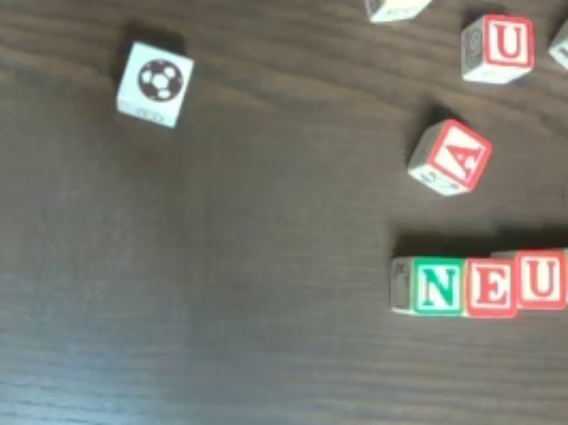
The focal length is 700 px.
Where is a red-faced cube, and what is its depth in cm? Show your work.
Pixel: (500, 35)
Edge pixels: (462, 49), (532, 49)
Apparent span = 532 − 462 = 70 px
True span ≈ 3.9 cm
Depth = focal length × true span ÷ apparent span = 700 × 3.9 ÷ 70 = 39.0 cm
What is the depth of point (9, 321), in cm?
33.2
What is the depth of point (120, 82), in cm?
33.3
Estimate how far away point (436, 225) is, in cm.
39.4
